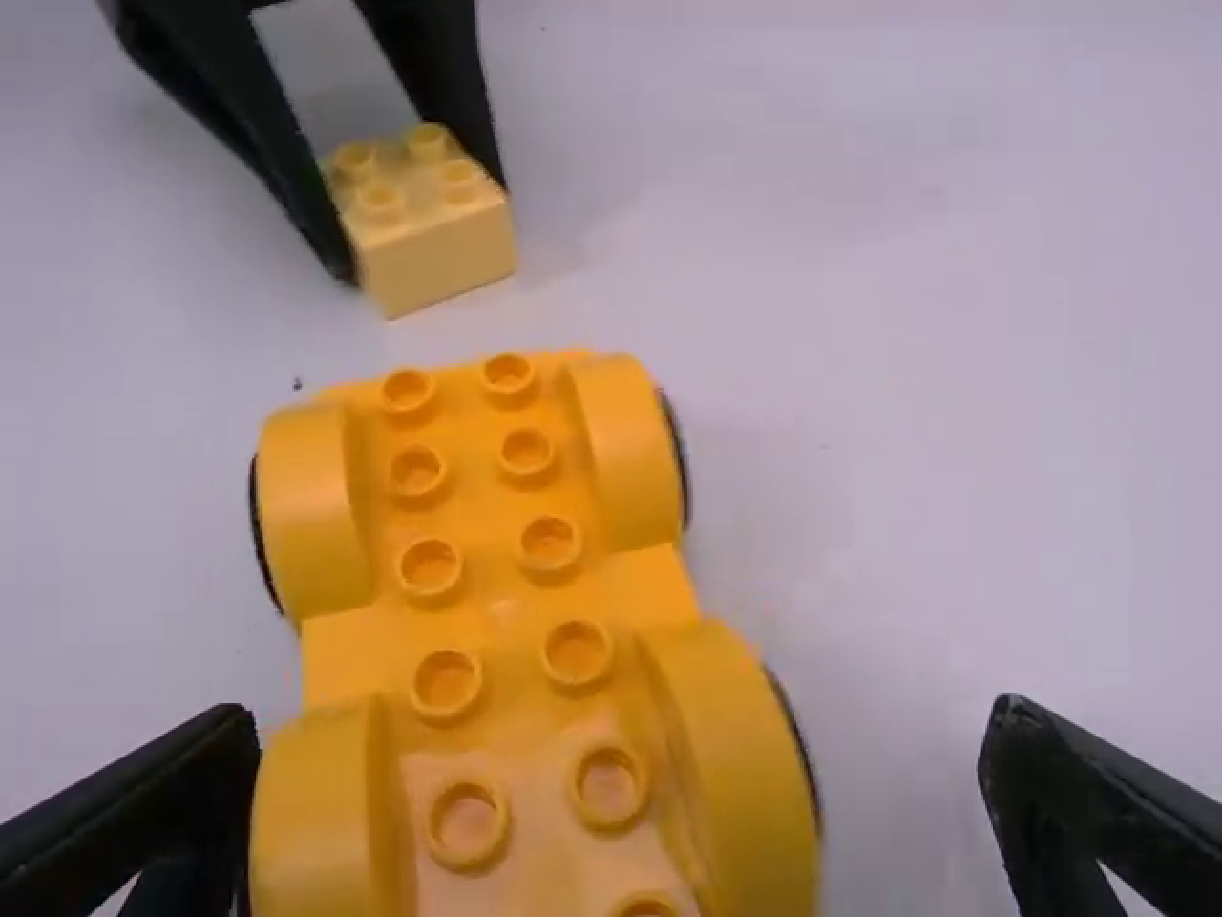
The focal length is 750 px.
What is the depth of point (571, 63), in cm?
22.9
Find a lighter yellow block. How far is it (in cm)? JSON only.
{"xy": [426, 220], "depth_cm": 14.8}
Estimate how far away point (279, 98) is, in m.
0.138
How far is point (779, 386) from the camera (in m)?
0.151
